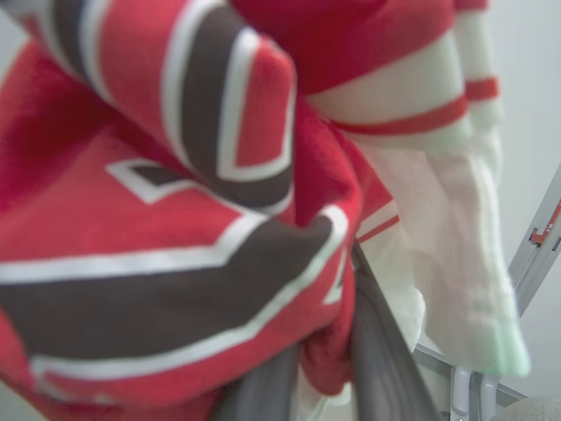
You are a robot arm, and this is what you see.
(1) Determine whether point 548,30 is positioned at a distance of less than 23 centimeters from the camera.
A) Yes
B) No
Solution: B
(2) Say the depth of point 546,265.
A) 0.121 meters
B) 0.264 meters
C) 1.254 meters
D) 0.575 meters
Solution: D
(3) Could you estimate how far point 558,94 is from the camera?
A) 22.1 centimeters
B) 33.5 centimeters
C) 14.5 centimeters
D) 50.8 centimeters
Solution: D
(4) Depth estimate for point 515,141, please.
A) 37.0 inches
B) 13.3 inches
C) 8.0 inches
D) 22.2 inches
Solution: D
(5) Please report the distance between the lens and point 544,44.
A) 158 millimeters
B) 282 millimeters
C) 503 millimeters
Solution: C
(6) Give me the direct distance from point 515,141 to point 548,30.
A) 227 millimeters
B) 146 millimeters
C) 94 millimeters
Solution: A
